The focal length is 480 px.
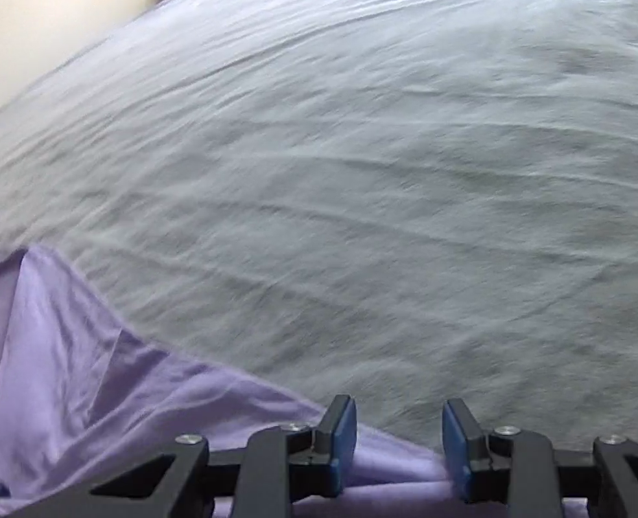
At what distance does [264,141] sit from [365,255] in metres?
0.188

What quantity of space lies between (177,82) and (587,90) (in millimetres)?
524

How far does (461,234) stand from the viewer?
9.95 inches

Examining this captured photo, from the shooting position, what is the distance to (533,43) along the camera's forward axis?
1.438 feet

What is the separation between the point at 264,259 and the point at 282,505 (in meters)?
0.216

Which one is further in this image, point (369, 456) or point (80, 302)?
point (80, 302)

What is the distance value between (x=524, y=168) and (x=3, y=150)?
0.856 meters

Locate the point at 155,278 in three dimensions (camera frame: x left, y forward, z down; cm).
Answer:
(10.6, 29.8, 1.1)

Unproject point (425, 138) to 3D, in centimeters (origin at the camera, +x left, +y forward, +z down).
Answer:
(-7.5, 33.6, -8.8)

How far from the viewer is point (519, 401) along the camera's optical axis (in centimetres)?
17.0

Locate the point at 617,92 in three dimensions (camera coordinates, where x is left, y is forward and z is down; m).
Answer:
(-0.240, 0.326, -0.145)

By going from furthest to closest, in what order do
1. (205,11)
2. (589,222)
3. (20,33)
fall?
(20,33), (205,11), (589,222)

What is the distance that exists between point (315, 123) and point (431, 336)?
25.2cm

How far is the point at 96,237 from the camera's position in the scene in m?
0.362

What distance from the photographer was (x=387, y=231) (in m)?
0.270

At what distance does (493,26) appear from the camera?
51.0 cm

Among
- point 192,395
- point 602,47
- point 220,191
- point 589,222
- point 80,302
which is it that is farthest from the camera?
point 602,47

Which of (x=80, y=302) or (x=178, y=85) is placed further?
(x=178, y=85)

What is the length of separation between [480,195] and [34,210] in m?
0.447

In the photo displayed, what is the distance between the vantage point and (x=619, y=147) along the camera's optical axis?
27.1 centimetres

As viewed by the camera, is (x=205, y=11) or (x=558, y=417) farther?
(x=205, y=11)

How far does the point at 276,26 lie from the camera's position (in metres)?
0.737

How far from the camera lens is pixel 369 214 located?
28.5 centimetres
